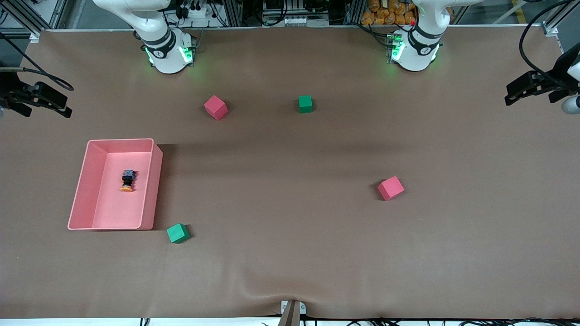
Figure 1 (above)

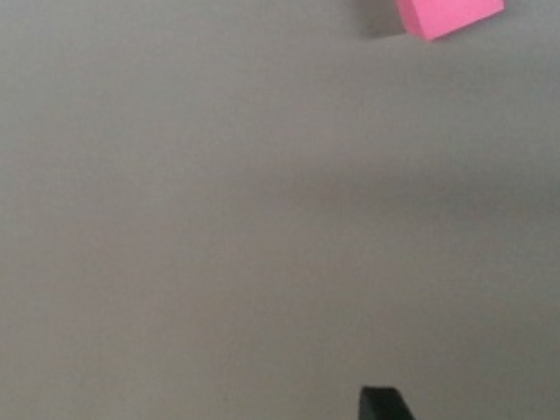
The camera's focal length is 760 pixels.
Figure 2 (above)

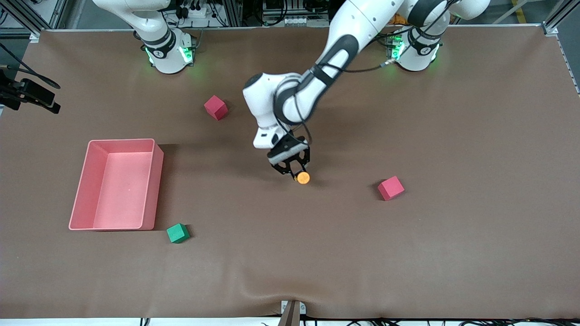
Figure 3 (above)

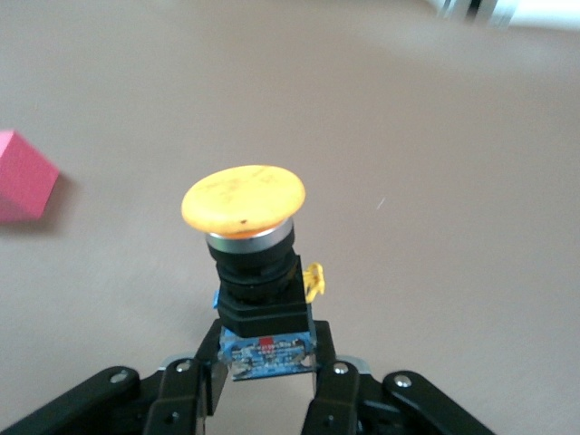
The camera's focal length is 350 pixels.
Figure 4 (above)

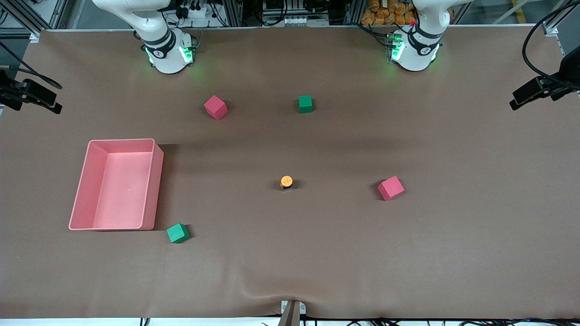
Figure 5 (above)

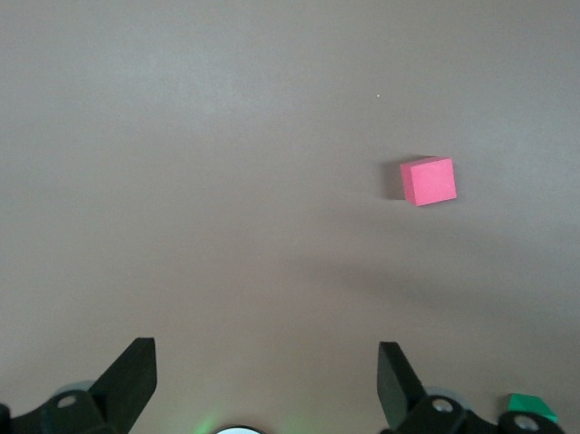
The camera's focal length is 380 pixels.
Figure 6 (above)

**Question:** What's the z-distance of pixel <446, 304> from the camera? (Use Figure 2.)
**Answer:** It's about 693 millimetres away.

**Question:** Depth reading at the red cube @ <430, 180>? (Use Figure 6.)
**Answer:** Roughly 546 millimetres from the viewpoint.

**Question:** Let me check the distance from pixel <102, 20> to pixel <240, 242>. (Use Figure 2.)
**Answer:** Looks like 222 millimetres.

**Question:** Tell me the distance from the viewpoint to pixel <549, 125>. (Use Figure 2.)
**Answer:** Approximately 646 millimetres.

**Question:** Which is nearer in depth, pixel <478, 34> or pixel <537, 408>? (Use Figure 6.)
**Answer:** Pixel <478, 34> is nearer.

